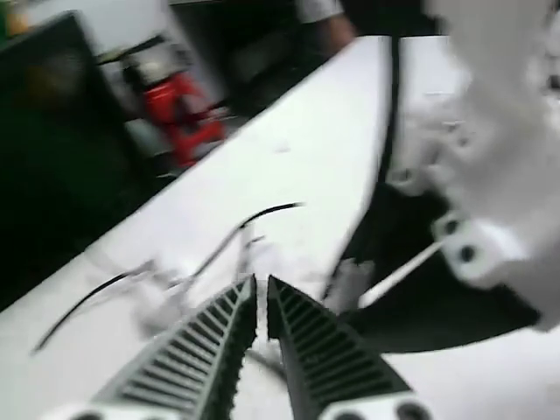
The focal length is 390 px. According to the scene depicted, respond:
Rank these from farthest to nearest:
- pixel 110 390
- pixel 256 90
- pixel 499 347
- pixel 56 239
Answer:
1. pixel 256 90
2. pixel 56 239
3. pixel 499 347
4. pixel 110 390

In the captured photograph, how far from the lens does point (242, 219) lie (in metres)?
0.48

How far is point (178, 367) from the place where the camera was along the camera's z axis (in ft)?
0.29

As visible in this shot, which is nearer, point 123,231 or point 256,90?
point 123,231

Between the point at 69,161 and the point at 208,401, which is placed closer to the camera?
the point at 208,401

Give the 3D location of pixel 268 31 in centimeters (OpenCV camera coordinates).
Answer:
(-7.0, -102.2, 226.7)

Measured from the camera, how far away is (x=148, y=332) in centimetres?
39.0

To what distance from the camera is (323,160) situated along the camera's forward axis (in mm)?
519

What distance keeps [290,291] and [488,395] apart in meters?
0.21

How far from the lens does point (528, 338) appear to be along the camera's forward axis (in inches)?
10.73

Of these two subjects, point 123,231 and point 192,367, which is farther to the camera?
point 123,231

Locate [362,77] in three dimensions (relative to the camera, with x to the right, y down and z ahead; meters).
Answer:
(0.139, -0.224, 0.670)

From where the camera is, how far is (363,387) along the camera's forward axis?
0.08 meters

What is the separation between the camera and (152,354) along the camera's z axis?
90mm

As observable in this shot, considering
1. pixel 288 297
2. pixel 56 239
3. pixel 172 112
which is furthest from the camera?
pixel 172 112

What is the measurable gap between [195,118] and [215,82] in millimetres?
346

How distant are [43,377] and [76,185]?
25.8cm

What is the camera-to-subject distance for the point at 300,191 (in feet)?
1.59

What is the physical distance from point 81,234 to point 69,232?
0.057ft

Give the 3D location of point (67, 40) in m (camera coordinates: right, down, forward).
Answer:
(-0.276, -0.219, 0.514)

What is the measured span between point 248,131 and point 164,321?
0.37m

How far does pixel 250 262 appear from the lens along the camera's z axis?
399 millimetres

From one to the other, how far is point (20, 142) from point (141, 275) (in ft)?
0.76
